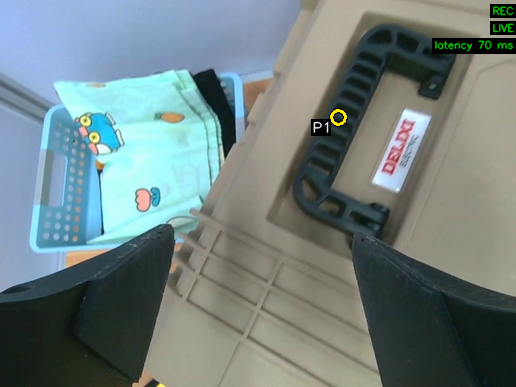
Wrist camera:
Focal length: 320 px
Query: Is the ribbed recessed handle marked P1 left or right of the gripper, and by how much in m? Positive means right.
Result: 0.051
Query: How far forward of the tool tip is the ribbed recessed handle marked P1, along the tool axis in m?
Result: 0.101
